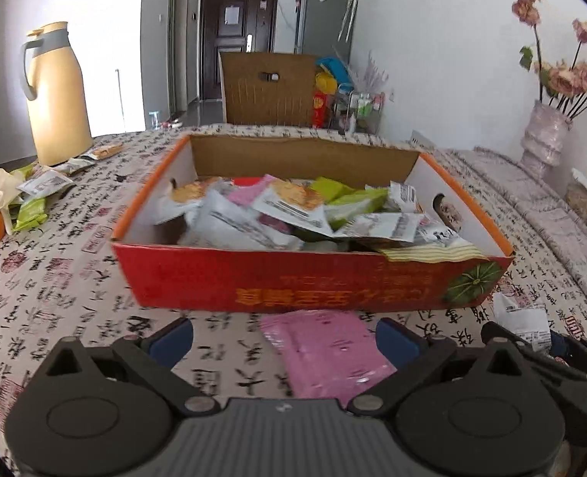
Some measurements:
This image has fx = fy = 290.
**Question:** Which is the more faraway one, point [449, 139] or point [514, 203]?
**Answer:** Point [449, 139] is further.

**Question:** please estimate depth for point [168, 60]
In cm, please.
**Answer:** Depth: 265 centimetres.

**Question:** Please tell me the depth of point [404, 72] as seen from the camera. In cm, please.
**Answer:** Looks like 148 centimetres.

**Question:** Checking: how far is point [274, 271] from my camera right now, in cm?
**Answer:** It's about 18 centimetres away.

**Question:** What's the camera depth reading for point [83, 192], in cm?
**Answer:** Somewhere near 34 centimetres.

